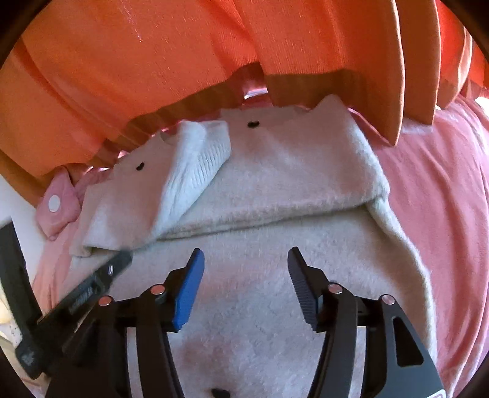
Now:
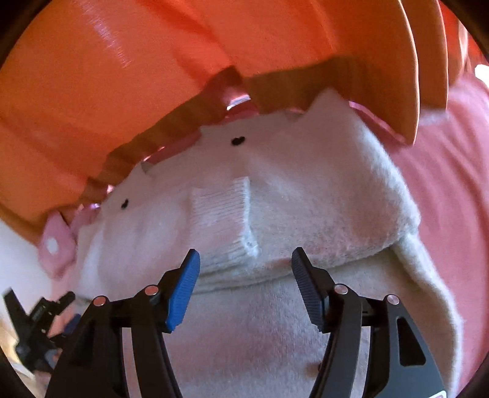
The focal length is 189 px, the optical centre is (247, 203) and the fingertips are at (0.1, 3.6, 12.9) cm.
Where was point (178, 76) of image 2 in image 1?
[210, 62]
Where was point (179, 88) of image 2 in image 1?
[209, 72]
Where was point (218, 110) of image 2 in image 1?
[238, 98]
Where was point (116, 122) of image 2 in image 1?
[146, 92]
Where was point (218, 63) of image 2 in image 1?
[246, 57]
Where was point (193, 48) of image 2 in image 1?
[227, 41]
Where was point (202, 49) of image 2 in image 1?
[234, 43]
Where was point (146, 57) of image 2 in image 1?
[187, 41]
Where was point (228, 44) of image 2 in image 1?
[258, 44]
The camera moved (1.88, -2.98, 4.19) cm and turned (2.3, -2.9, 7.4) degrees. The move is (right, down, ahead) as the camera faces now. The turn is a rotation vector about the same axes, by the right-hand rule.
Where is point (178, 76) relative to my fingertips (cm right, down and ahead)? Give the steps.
Same point in image 1: (210, 62)
Lens distortion: too large to triangulate
Estimated depth ≈ 18.0 cm
Right of the camera ≈ -8.4 cm
Down from the camera ≈ -15.5 cm
From the fingertips = (right, down, depth) - fingertips = (-8.4, -15.5, 18.0) - (0.1, 3.6, 12.9) = (-8.5, -19.1, 5.1) cm
Between the fingers? no
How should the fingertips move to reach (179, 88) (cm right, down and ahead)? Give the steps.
Same point in image 1: (209, 72)
Lens distortion: too large to triangulate
Estimated depth ≈ 19.5 cm
Right of the camera ≈ -8.7 cm
Down from the camera ≈ -14.6 cm
From the fingertips = (right, down, depth) - fingertips = (-8.7, -14.6, 19.5) - (0.1, 3.6, 12.9) = (-8.8, -18.2, 6.6) cm
Between the fingers? no
